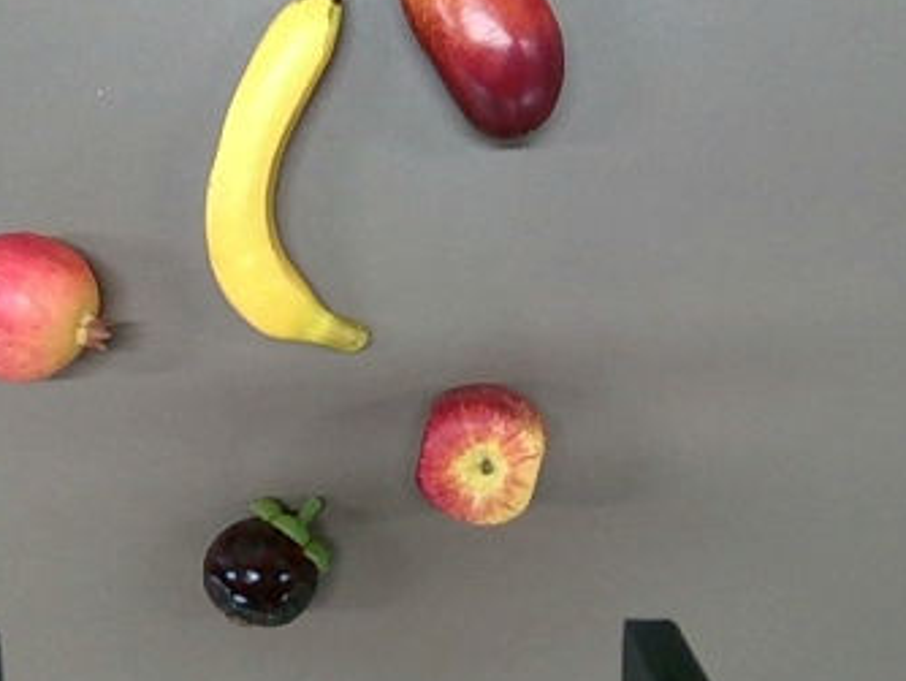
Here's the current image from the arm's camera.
Determine the distance from the red apple located at x=481, y=449 to the curved yellow banana located at x=259, y=278. Around 14.3 cm.
Could you tell me the width of the red apple located at x=481, y=449? I'd say 5.8 cm.
